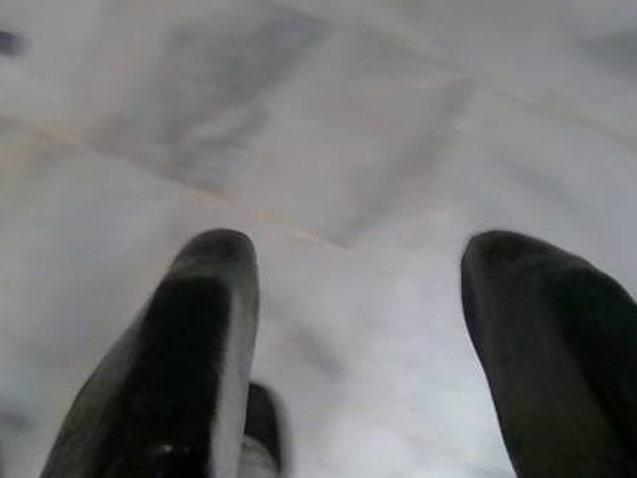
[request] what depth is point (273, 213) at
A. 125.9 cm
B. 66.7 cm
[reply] B.
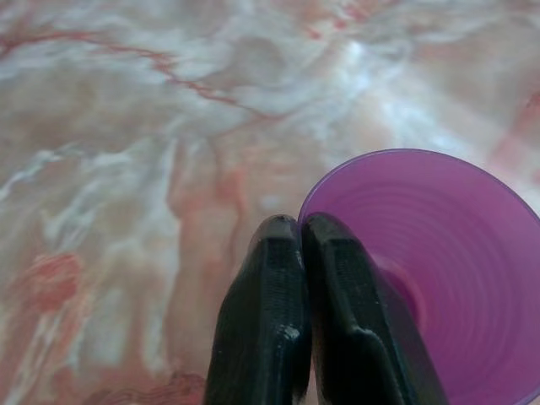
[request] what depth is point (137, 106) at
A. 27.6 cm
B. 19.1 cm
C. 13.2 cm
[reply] A.
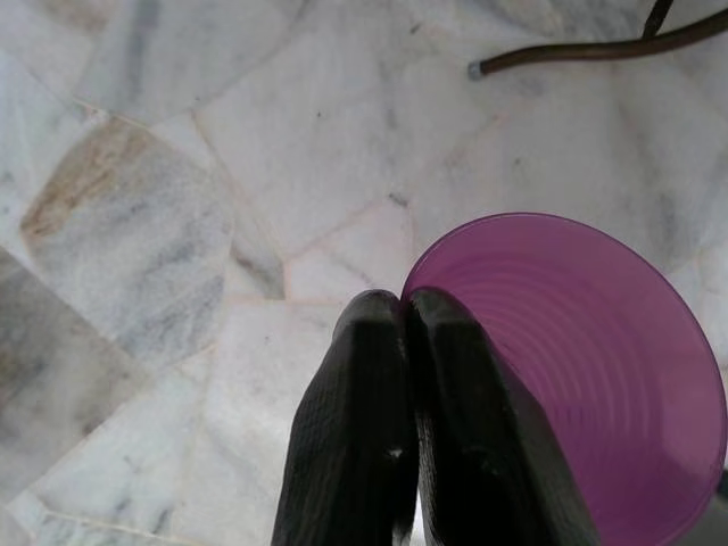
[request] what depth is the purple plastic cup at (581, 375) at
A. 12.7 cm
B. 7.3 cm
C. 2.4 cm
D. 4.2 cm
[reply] A.
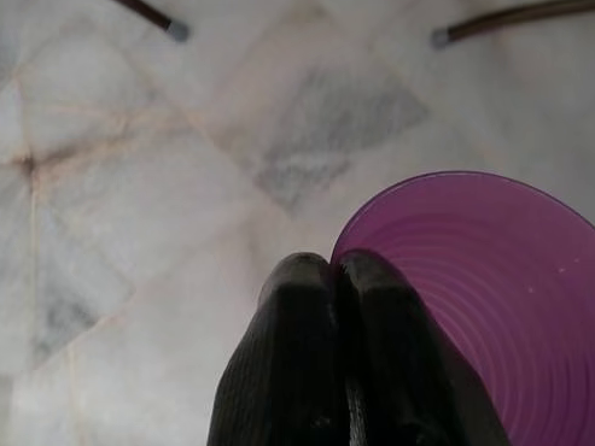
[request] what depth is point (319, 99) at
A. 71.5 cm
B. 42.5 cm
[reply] A.
